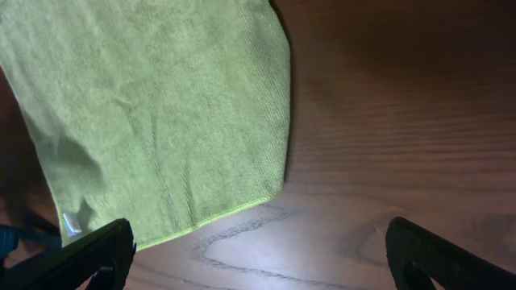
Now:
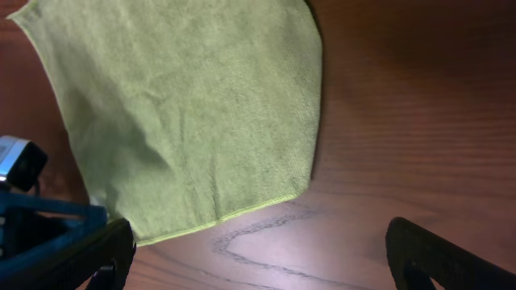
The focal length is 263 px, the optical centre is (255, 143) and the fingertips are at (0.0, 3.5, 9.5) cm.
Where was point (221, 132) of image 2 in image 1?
[194, 138]
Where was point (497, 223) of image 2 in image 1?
[457, 215]
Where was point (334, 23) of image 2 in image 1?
[300, 28]
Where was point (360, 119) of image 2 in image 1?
[329, 120]
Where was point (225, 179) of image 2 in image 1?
[200, 184]
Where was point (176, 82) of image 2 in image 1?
[147, 88]
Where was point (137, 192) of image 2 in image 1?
[110, 202]
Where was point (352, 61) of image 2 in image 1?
[319, 64]
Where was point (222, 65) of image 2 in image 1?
[193, 71]
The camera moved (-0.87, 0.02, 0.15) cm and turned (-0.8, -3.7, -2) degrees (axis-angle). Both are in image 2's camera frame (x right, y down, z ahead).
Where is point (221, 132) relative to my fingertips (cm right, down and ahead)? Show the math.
Same point in image 1: (194, 138)
Lens distortion: small
With the camera's turn undone = (194, 138) rotated by (0.8, 3.7, 2) degrees = (212, 133)
Disparity in x = 212 − 221 = -9 px, too small to triangulate
Estimated depth ≈ 24.2 cm
Right of the camera = (x − centre x) × depth / focal length = (221 − 255) × 24.2 / 263 = -3.1 cm
Down from the camera = (y − centre y) × depth / focal length = (132 − 143) × 24.2 / 263 = -1.0 cm
From the fingertips = (right, down, depth) − fingertips = (-3.1, -1.0, 24.2) − (0.0, 3.5, 9.5) = (-3.1, -4.5, 14.7) cm
Between the fingers? no
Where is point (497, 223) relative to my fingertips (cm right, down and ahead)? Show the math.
Same point in image 1: (457, 215)
Lens distortion: small
With the camera's turn undone = (457, 215) rotated by (0.8, 3.7, 2) degrees = (482, 222)
Disparity in x = 482 − 497 = -15 px
Pixels from centre = 482 − 255 = 227 px
Depth = (focal length × move right − pixels from centre × move ahead) / disparity = (263 × (-0.87) − 227 × 0.15) / (-15) = (-228.81 − 34.05) / (-15) = -262.86 / (-15) = 17.5 cm
Right of the camera ≈ 16.3 cm
Down from the camera ≈ 5.4 cm
From the fingertips = (right, down, depth) − fingertips = (16.3, 5.4, 17.5) − (0.0, 3.5, 9.5) = (16.3, 1.9, 8.0) cm
Between the fingers? no
